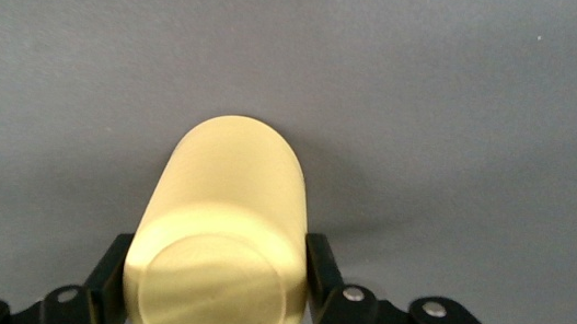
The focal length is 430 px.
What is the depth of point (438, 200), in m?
0.208
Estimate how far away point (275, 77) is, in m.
0.201
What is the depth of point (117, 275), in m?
0.135
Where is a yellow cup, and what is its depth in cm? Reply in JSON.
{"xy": [214, 273], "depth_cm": 12.5}
